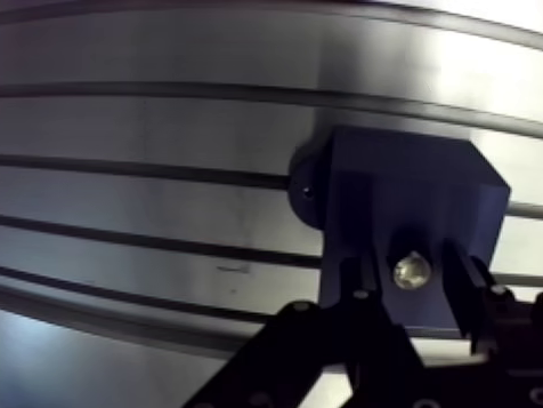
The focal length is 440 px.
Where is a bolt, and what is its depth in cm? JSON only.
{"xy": [412, 272], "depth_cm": 17.6}
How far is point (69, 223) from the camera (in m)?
0.263
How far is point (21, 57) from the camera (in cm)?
21.1
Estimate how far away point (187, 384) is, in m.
0.308
